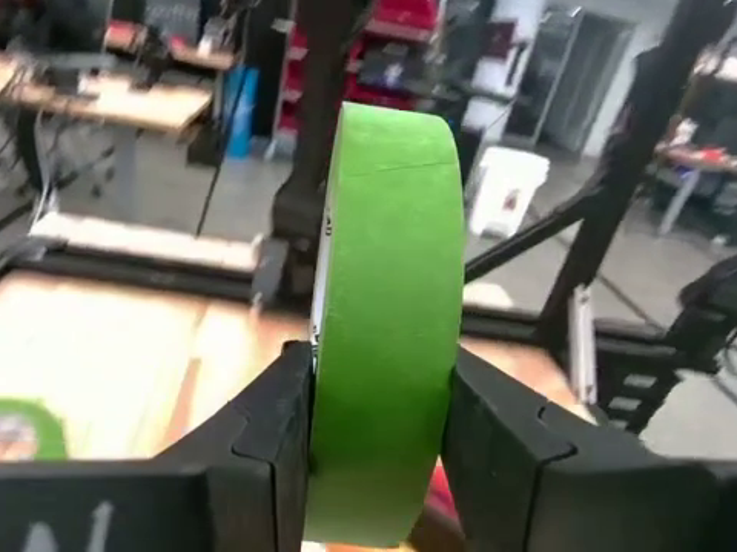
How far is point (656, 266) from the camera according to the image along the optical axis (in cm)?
385.4

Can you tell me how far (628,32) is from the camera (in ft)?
14.309

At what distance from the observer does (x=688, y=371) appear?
786 millimetres

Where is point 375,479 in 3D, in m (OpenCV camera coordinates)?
(0.001, 0.040, 0.099)

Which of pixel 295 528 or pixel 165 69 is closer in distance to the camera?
pixel 295 528

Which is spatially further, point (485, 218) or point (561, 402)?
point (485, 218)

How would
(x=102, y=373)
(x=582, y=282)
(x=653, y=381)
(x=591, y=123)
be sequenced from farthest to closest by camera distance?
(x=591, y=123) > (x=653, y=381) > (x=582, y=282) > (x=102, y=373)

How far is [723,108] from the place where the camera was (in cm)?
424.2

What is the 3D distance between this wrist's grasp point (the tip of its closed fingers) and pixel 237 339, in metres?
0.497

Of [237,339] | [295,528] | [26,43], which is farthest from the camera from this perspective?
[26,43]

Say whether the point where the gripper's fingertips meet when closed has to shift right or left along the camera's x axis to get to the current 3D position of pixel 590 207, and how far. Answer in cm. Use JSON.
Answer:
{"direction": "right", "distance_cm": 27.2}

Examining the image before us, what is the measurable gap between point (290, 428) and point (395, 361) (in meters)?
0.028

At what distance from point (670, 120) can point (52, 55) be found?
8.514 ft

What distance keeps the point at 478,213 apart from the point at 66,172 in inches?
109.38

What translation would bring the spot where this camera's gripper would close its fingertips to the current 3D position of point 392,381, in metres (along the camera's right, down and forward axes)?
(0.003, -0.001, -0.017)

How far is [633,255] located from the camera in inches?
155.71

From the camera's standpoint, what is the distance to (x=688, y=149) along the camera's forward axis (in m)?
4.388

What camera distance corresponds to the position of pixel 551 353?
0.725 m

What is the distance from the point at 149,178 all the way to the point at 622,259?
3.411m

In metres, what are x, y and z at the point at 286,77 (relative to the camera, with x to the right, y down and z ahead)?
(-0.660, -1.573, 3.898)

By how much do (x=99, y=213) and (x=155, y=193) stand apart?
50.8 cm

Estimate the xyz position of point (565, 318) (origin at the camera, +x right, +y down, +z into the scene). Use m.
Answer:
(0.269, 0.058, 0.704)

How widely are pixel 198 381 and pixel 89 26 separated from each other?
2920 millimetres

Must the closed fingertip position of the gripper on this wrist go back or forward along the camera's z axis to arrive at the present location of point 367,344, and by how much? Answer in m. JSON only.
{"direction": "back", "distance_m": 0.018}

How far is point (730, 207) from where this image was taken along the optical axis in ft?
14.417

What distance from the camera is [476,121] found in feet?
11.912

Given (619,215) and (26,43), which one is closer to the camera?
(619,215)
